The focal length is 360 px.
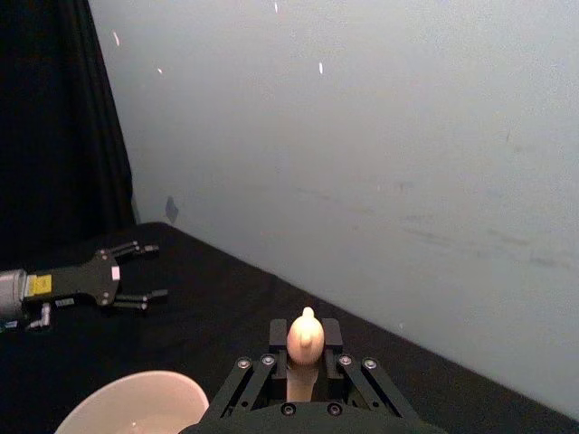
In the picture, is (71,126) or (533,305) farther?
(71,126)

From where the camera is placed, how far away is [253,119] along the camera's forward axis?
59.3 cm

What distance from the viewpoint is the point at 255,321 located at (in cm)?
53.7

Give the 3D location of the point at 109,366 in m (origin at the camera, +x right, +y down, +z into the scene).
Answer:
(-0.233, 0.196, 0.462)

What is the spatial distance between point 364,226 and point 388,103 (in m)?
0.167

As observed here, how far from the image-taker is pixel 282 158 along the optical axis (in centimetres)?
57.2

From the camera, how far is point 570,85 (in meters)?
0.305

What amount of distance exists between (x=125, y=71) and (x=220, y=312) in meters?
0.642

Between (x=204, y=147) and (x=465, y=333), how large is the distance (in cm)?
55.5

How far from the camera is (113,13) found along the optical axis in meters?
0.808

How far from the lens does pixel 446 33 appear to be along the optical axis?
1.178ft

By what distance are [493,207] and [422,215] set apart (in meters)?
0.079

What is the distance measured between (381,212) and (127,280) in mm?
487

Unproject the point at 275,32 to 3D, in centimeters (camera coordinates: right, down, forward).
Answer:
(-1.7, -26.7, 51.0)

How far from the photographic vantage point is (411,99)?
40.4 centimetres

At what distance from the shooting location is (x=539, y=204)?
0.346 metres

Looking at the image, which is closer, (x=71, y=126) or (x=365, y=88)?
(x=365, y=88)

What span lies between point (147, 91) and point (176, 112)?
0.124 m

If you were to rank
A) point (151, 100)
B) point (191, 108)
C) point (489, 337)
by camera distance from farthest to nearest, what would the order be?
point (151, 100), point (191, 108), point (489, 337)

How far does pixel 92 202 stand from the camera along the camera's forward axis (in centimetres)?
98.1

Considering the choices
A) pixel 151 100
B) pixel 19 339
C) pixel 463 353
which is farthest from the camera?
pixel 151 100

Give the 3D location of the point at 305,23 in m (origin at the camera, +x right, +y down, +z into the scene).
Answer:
(0.024, -0.259, 0.471)

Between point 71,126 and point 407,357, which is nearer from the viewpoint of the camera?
point 407,357
